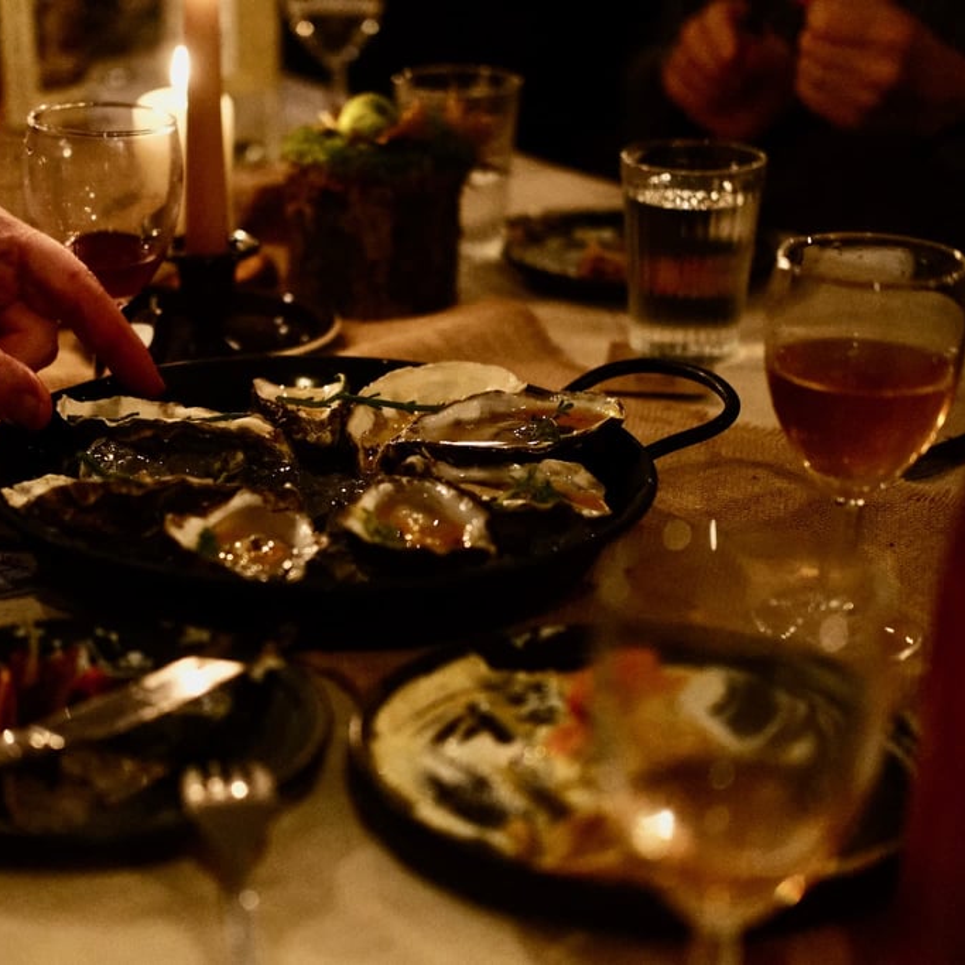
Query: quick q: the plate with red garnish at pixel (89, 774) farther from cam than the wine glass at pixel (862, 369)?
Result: no
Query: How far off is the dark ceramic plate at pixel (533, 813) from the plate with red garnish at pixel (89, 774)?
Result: 0.161 m
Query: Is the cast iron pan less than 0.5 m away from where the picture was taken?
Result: no
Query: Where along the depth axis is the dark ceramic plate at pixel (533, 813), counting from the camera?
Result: 0.799 m
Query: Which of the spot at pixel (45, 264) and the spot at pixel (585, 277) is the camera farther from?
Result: the spot at pixel (585, 277)
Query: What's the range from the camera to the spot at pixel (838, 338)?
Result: 1.001 m
